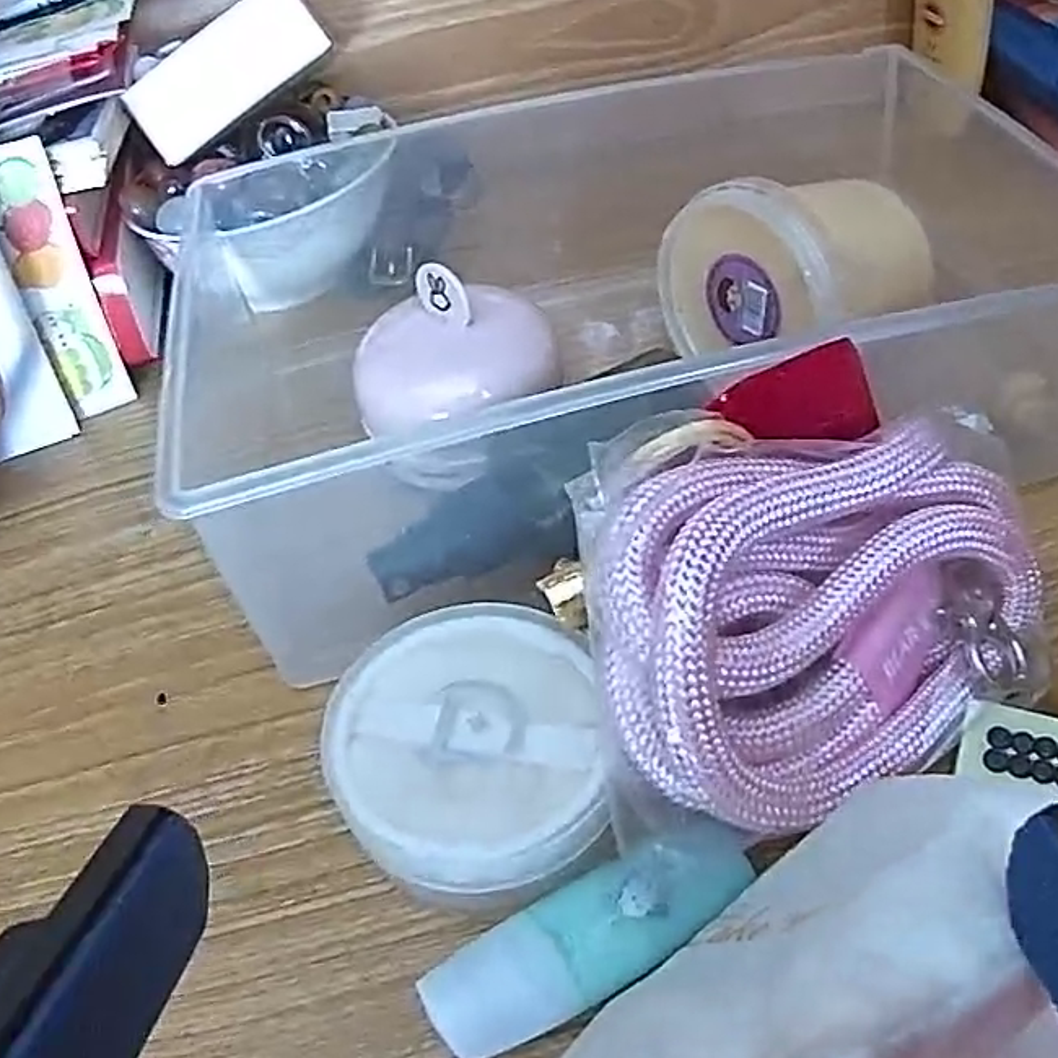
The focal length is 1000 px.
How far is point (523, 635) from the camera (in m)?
0.218
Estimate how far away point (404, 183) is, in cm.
31.7
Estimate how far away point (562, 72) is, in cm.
41.3
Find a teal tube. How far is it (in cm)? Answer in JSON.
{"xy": [583, 946], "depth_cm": 18.3}
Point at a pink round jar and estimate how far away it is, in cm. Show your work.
Position in the image: (456, 350)
Edge pixels: (352, 371), (539, 309)
Size in the image = sqrt((539 - 352)^2 + (371 - 309)^2) = 197 px
Real size: about 5.6 cm
Distance from the camera = focal length * real size / size in the image = 1000 * 5.6 / 197 = 28.4 cm
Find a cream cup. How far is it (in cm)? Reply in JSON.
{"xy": [798, 264], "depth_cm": 25.2}
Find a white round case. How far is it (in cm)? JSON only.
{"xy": [469, 746], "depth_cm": 19.9}
